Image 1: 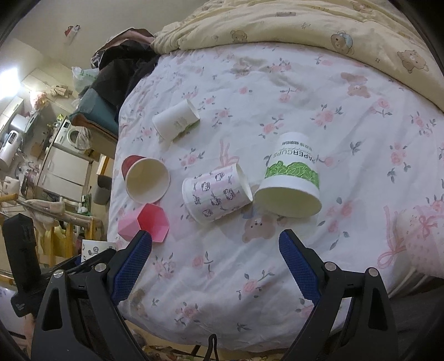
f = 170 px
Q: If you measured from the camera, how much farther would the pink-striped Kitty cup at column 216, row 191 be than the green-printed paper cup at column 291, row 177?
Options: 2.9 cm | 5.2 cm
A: 5.2 cm
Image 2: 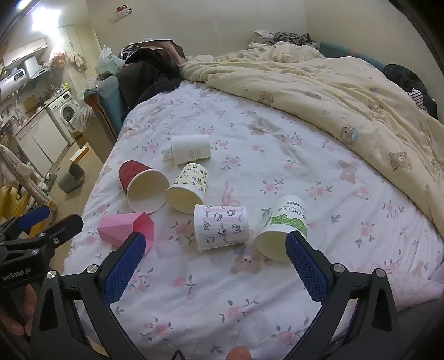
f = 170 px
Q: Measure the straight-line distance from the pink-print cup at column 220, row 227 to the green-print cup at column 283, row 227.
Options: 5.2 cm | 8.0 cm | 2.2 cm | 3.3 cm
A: 8.0 cm
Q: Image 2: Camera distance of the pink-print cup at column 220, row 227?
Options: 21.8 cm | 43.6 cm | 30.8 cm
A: 21.8 cm
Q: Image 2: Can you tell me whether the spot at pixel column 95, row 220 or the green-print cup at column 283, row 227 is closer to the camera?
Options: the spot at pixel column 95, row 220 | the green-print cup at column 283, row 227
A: the green-print cup at column 283, row 227
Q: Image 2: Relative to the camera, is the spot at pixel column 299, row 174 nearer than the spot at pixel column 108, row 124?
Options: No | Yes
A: Yes
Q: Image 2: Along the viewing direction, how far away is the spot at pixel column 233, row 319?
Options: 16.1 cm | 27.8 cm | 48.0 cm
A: 16.1 cm
